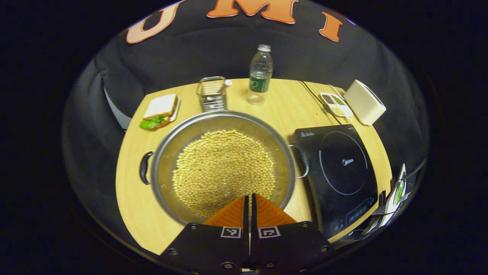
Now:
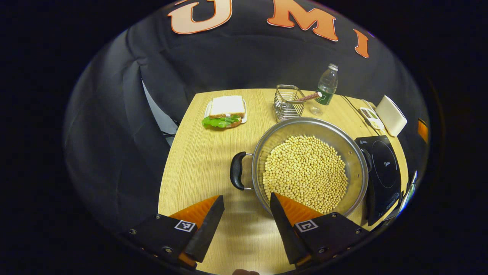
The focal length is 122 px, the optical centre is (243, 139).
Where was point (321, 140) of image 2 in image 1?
[244, 134]
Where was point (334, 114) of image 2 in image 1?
[282, 101]
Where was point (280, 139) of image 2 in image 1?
[194, 136]
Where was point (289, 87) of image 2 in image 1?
[214, 79]
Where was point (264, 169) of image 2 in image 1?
[175, 166]
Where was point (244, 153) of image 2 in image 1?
[151, 153]
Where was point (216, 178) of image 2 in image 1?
hidden
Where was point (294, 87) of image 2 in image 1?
[221, 78]
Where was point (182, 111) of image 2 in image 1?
hidden
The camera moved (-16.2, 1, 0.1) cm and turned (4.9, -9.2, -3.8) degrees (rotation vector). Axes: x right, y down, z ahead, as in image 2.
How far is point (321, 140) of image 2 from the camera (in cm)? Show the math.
Match in image 1: (244, 134)
Lens distortion: too large to triangulate
Depth by eye ≈ 28.7 cm
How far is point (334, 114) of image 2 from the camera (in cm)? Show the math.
Match in image 1: (282, 101)
Lens distortion: too large to triangulate
Depth by eye ≈ 36.9 cm
